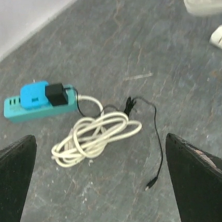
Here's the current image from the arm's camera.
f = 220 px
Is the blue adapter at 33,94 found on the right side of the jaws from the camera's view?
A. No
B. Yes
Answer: A
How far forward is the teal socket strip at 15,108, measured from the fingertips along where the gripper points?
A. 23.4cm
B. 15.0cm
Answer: A
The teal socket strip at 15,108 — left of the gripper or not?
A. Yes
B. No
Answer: A
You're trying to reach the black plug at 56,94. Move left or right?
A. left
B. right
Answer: A
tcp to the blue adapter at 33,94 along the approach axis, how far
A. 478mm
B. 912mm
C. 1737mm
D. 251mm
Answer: D
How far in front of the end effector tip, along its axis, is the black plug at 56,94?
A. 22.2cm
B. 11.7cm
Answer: A
